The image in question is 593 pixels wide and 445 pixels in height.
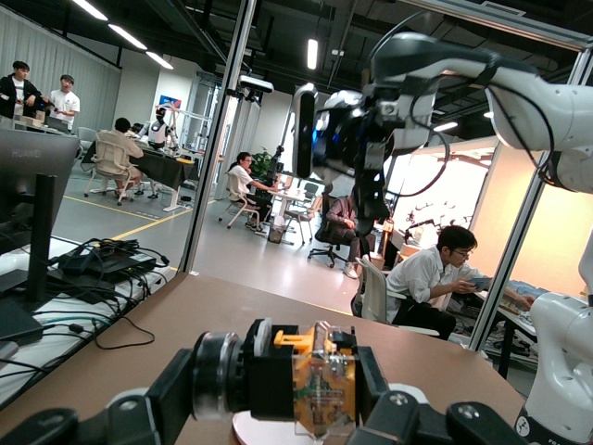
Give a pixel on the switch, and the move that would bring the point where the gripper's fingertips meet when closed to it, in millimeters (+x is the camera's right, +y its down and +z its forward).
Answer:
[320, 376], offset (18, -6, -30)

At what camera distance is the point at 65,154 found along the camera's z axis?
1024 millimetres

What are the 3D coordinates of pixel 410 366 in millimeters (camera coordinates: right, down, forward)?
(352, 447, 1140)

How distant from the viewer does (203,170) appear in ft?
4.331

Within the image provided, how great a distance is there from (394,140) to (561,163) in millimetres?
294

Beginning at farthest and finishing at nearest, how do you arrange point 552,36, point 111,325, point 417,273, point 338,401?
point 417,273
point 552,36
point 111,325
point 338,401

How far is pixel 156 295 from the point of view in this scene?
1148mm

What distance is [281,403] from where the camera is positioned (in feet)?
0.444

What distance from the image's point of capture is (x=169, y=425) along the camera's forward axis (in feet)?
0.399

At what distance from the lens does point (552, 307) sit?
0.757 m

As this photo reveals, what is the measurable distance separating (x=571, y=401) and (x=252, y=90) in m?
1.239

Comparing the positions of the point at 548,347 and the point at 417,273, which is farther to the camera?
the point at 417,273

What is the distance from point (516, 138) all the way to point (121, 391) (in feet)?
2.726

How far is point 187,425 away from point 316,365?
2.130ft

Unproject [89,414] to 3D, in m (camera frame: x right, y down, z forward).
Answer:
(-0.367, 0.329, 0.621)

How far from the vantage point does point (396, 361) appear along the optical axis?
1.150m

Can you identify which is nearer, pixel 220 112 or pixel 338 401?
pixel 338 401

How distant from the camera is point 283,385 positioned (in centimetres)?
13.5
